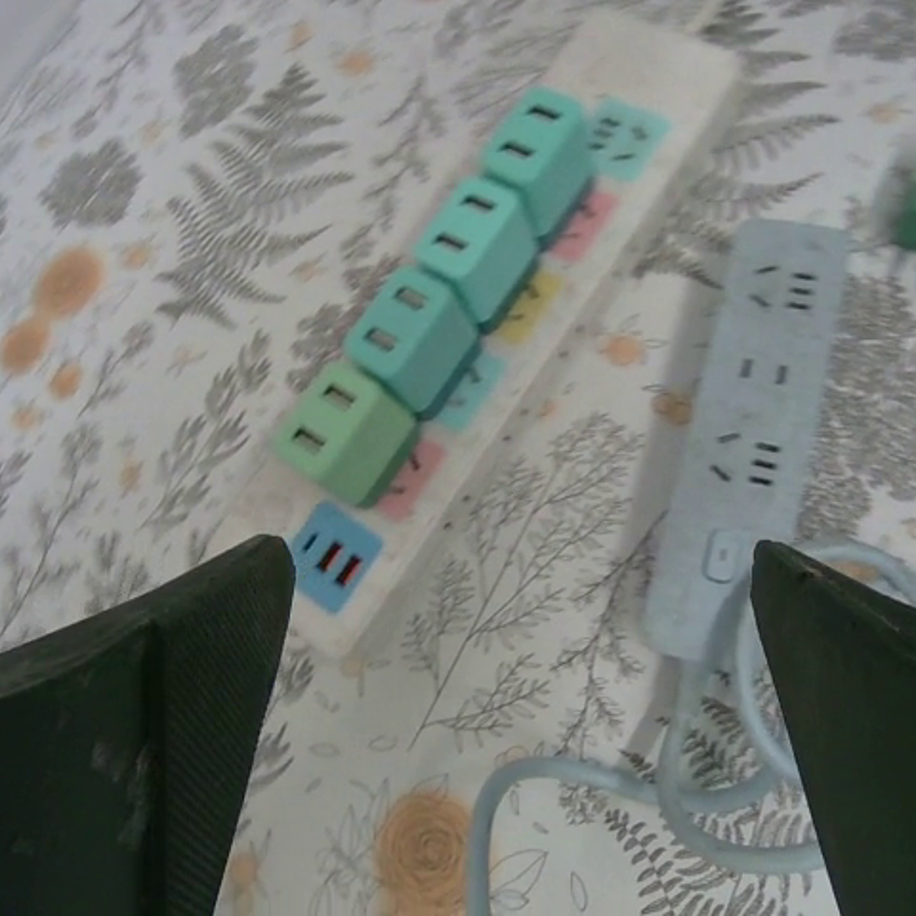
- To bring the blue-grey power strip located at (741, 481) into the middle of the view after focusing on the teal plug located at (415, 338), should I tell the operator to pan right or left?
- right
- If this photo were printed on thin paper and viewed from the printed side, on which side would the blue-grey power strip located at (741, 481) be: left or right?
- right
